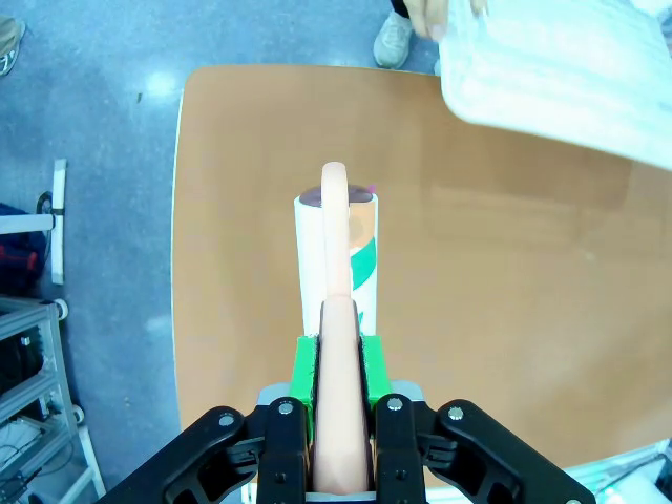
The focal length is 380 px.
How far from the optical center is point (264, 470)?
8.1cm

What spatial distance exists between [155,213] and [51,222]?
559 mm

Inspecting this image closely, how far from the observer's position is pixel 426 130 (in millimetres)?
451

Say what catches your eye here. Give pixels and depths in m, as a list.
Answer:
- lint roller [336,253]: 0.159 m

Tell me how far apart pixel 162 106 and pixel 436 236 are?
1294 millimetres

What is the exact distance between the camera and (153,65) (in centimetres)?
128.6

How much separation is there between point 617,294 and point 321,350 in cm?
56.3

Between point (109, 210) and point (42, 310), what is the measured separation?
20.97 inches

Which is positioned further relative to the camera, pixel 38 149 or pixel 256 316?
pixel 38 149

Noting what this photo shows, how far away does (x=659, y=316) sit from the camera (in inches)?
19.12

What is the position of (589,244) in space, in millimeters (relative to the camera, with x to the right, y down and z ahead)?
(370, -20, 470)

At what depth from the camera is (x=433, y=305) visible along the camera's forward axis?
0.473 meters

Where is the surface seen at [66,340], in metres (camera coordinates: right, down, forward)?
(-1.228, 0.379, 1.410)

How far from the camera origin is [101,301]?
1.392m

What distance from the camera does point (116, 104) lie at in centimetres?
130.5

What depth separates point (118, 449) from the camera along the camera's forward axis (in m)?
1.464

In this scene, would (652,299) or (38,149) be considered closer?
(652,299)

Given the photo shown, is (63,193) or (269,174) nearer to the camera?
(269,174)
